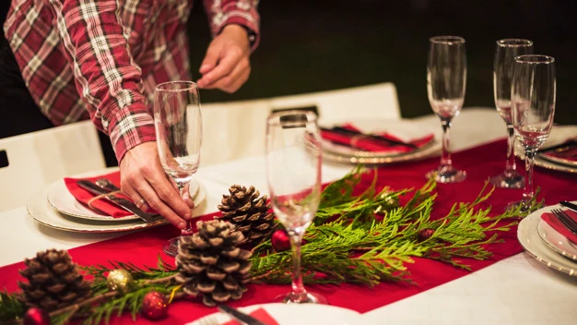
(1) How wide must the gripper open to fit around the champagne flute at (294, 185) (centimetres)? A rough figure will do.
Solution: roughly 6 centimetres
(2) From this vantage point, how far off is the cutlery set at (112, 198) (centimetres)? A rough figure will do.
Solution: roughly 143 centimetres
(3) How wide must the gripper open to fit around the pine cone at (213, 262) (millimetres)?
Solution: roughly 87 millimetres
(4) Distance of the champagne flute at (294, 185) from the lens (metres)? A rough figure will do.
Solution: roughly 1.13 metres
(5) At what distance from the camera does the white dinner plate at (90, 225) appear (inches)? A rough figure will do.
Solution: roughly 55 inches
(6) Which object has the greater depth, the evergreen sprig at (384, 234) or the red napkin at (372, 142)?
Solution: the red napkin
